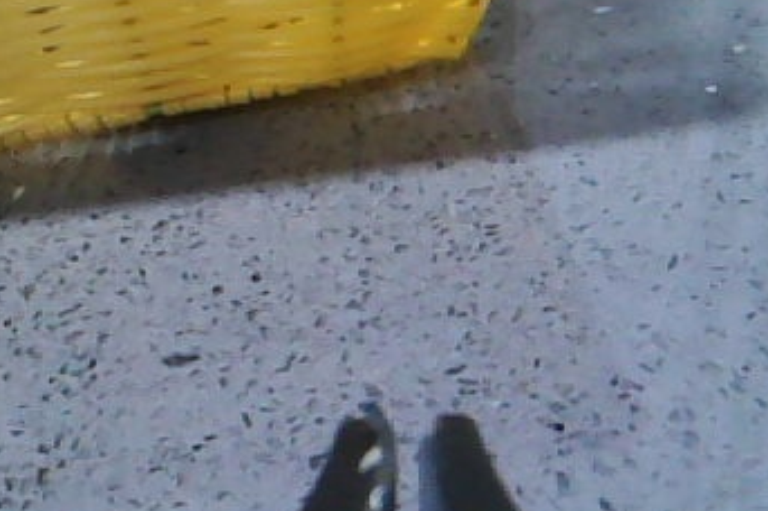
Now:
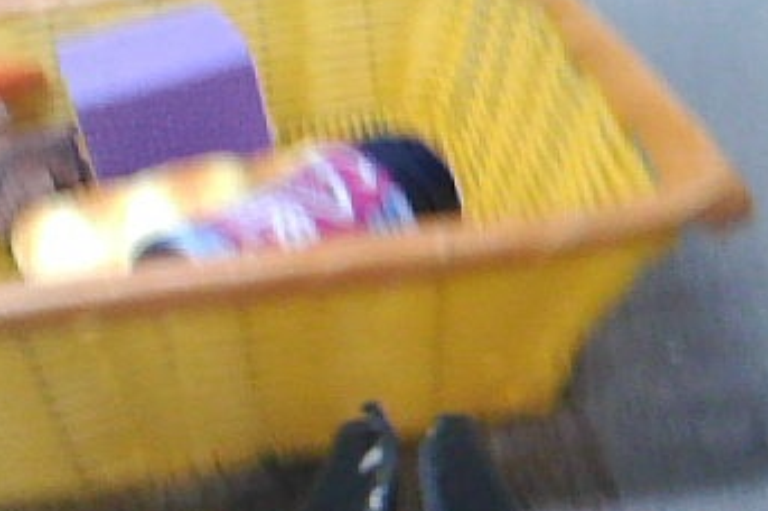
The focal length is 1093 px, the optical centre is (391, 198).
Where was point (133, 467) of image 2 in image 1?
[3, 123]
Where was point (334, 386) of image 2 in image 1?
[222, 27]
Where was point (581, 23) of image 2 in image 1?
out of view
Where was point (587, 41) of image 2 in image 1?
out of view
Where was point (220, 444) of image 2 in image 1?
[99, 97]
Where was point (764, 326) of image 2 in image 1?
out of view
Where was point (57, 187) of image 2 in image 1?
out of view
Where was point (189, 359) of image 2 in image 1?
out of view
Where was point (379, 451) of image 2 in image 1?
on the gripper
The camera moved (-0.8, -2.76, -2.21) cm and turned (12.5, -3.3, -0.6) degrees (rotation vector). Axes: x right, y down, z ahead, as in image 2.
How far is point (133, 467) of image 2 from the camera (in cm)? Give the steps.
Match in image 1: (3, 123)
Lens distortion: small
Corrected for the turn = (3, 123) rotated by (-12.5, 3.3, 0.6) degrees = (69, 358)
Parallax in y = 358 - 467 = -109 px
Pixels from centre = 358 - 198 = 160 px
Depth = (focal length * move down - pixels from centre * move ahead) / parallax = (1093 * (-2.76) - 160 * (-2.21)) / (-109) = (-3016.68 - (-353.6)) / (-109) = -2663.08 / (-109) = 24.4 cm
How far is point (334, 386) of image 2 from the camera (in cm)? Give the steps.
Match in image 1: (222, 27)
Lens distortion: small
Corrected for the turn = (222, 27) rotated by (-12.5, 3.3, 0.6) degrees = (288, 266)
Parallax in y = 266 - 386 = -120 px
Pixels from centre = 266 - 198 = 68 px
Depth = (focal length * move down - pixels from centre * move ahead) / parallax = (1093 * (-2.76) - 68 * (-2.21)) / (-120) = (-3016.68 - (-150.28)) / (-120) = -2866.4 / (-120) = 23.9 cm
